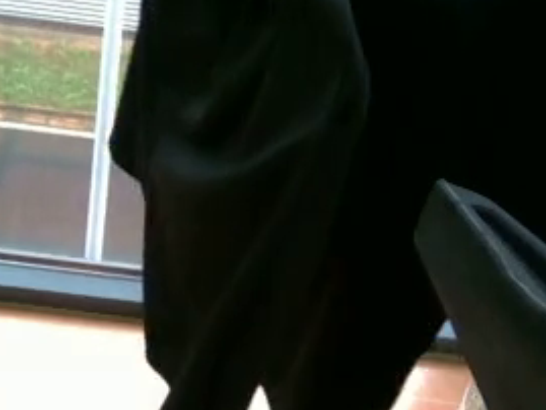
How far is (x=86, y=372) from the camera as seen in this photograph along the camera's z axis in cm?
139.0

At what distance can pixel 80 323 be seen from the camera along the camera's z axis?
1486 millimetres

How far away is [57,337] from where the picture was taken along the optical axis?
1.44 metres

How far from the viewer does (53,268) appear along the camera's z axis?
5.016 ft

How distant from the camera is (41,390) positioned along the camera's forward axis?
4.343 feet
